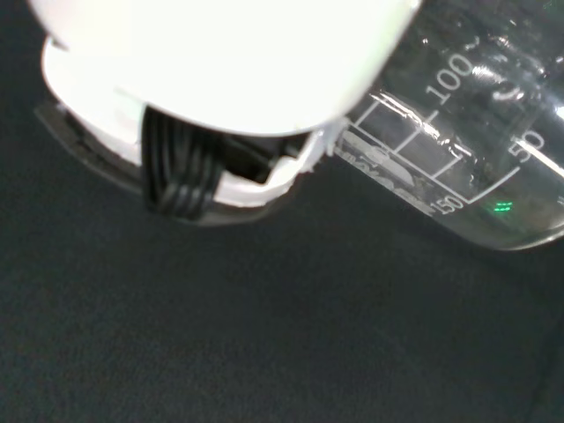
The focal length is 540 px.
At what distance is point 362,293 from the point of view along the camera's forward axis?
0.931 feet

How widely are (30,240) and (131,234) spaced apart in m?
0.042

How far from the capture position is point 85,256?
0.803ft

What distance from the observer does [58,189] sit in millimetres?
242

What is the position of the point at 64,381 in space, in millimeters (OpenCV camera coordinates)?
(-97, 75, 241)

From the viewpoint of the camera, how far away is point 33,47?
0.787 ft

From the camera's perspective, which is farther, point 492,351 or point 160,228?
point 492,351

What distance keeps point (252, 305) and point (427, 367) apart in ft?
0.342

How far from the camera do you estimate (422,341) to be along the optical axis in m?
0.293

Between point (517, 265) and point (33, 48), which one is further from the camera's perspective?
point (517, 265)

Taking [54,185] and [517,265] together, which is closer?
[54,185]

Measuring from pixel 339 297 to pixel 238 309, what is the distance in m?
0.054

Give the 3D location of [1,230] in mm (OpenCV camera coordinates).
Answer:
(-122, 8, 235)

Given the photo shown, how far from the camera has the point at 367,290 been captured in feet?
0.934

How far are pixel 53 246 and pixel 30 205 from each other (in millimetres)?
20

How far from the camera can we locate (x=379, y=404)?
0.284 meters

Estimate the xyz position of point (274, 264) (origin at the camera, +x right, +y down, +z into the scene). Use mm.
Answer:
(-5, 26, 270)

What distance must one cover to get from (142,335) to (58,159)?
89 millimetres

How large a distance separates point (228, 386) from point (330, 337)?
0.057m

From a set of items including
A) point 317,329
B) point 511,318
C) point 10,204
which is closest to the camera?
point 10,204

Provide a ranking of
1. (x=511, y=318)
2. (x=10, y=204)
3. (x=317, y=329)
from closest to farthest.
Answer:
1. (x=10, y=204)
2. (x=317, y=329)
3. (x=511, y=318)

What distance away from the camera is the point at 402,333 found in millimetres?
290

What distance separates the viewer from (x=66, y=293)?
0.794 feet
